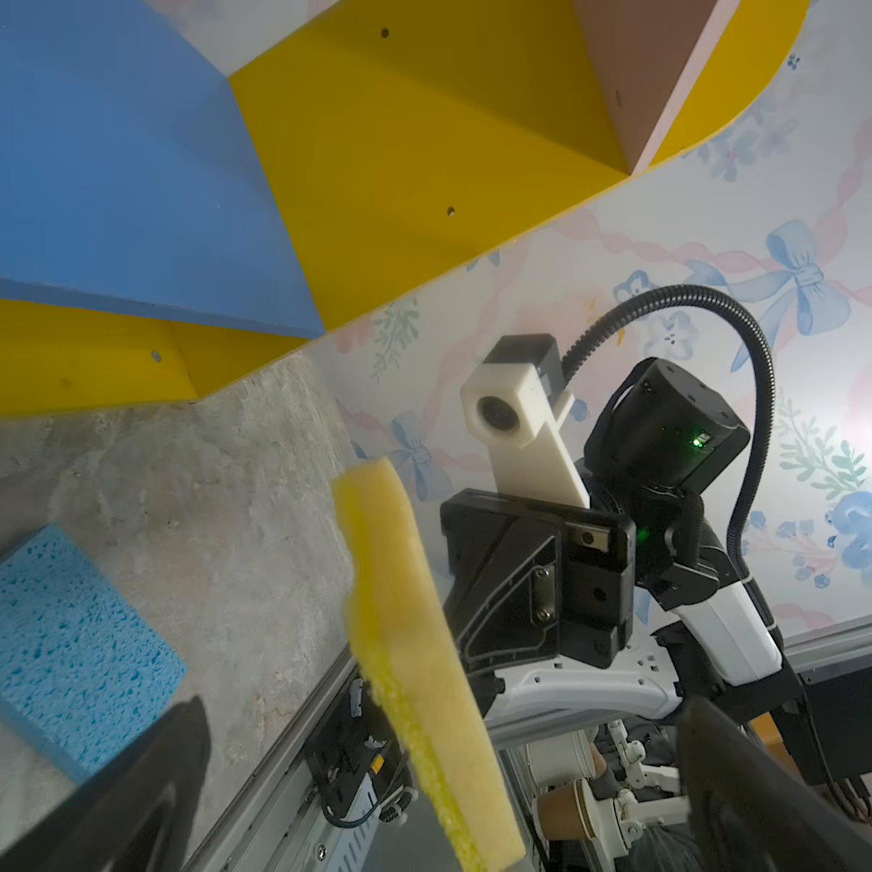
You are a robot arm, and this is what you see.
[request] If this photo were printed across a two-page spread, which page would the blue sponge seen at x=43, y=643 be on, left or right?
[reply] left
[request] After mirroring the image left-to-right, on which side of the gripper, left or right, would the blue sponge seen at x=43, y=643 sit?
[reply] right
